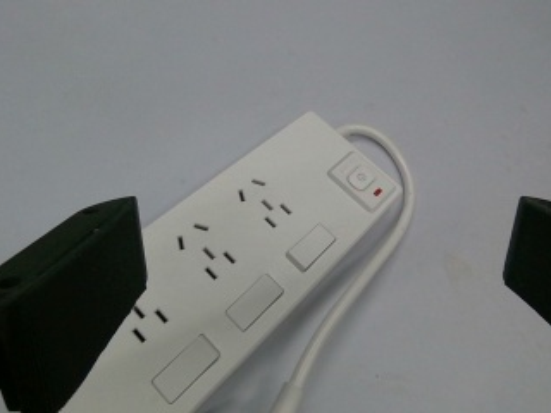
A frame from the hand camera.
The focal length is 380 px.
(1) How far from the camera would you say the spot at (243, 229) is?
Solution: The z-distance from the camera to the spot at (243, 229) is 20.9 cm.
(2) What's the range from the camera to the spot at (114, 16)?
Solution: The z-distance from the camera to the spot at (114, 16) is 30.3 cm.
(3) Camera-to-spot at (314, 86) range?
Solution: The spot at (314, 86) sits 29.7 cm from the camera.
